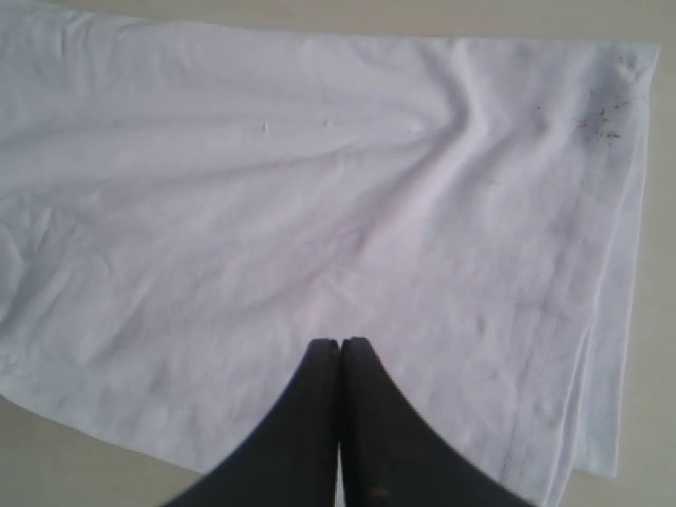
The surface at (383, 89) appears at a camera distance of 0.299 m.
The surface at (76, 431) appears at a camera distance of 0.288 m.
The surface at (604, 311) appears at a camera distance of 0.258 m.
The surface at (624, 487) appears at a camera distance of 0.243 m.
The surface at (187, 365) appears at a camera distance of 0.284 m.
The surface at (340, 17) appears at a camera distance of 0.314 m.
